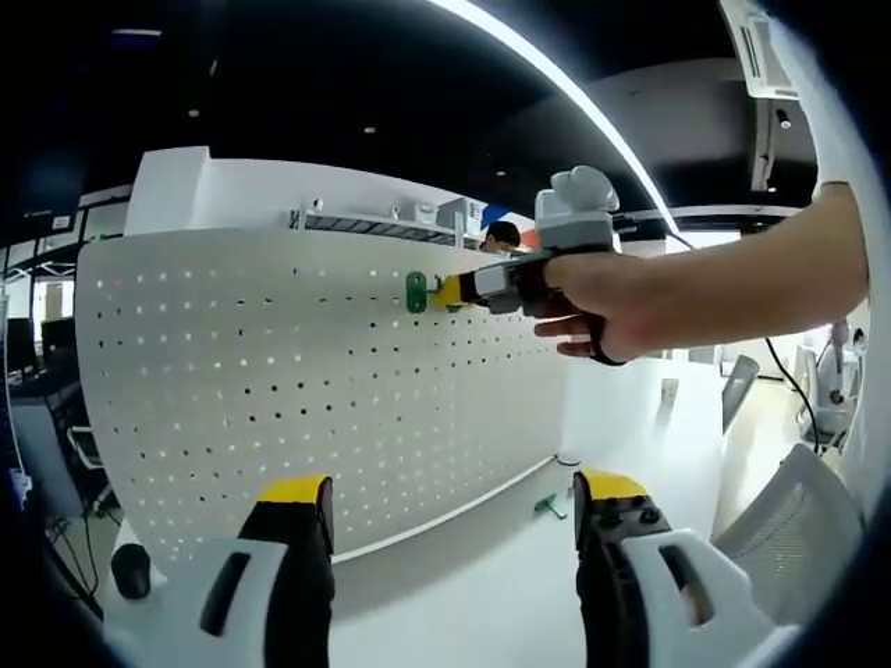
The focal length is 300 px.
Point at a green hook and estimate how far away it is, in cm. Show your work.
Position in the image: (415, 292)
Edge pixels: (416, 272), (416, 312)
Apparent span = 312 − 272 = 40 px
True span ≈ 4.4 cm
Depth = focal length × true span / apparent span = 300 × 4.4 / 40 = 33.0 cm
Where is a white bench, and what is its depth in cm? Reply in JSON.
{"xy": [487, 571], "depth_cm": 26.7}
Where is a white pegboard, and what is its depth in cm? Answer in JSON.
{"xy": [279, 375], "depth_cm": 22.9}
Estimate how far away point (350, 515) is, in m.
0.279
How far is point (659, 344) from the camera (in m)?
0.157
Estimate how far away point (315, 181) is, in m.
2.347
